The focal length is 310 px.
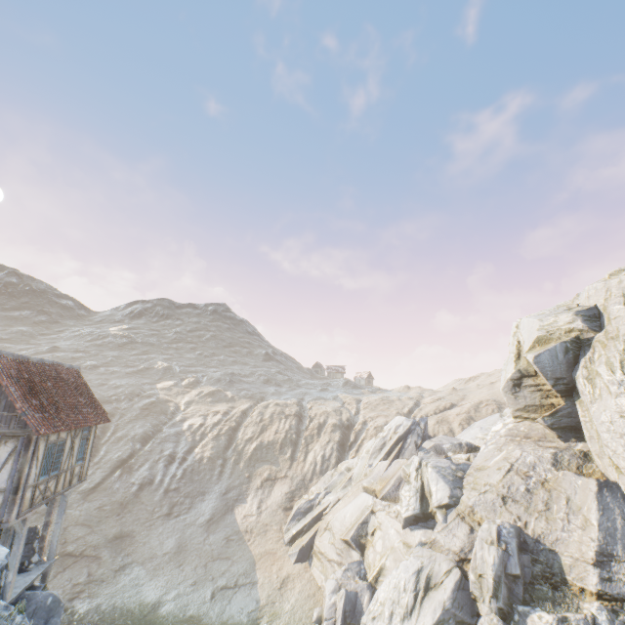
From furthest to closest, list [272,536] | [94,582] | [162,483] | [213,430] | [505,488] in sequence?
[213,430] → [162,483] → [272,536] → [94,582] → [505,488]

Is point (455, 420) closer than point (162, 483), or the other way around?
point (162, 483)

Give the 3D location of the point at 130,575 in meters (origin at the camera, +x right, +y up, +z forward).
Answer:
(-13.96, -20.17, 23.95)

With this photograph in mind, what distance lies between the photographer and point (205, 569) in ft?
81.5

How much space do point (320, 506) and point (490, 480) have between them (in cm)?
1661

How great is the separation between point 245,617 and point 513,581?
54.3ft

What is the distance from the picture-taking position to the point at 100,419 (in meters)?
17.3

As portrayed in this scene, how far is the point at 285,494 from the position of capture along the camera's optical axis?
34.0m

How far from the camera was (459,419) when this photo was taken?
42.2 metres

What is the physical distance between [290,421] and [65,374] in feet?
117

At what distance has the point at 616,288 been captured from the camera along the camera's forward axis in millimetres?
19359

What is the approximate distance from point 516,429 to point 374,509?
1278cm

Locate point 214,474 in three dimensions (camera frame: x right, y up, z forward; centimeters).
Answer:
(-1157, -1906, 3684)

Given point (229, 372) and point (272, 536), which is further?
point (229, 372)

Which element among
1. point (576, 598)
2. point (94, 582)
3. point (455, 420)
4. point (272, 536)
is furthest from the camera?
point (455, 420)

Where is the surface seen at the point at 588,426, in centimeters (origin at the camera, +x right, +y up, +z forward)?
(1639, -676, 1856)

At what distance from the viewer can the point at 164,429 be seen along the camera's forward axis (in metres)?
44.5

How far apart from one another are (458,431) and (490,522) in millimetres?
23677

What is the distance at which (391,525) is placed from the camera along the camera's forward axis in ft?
76.0

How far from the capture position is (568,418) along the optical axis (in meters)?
20.3

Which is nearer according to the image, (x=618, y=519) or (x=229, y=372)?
(x=618, y=519)

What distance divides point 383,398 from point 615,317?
44.3 meters

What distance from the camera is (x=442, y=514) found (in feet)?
68.7
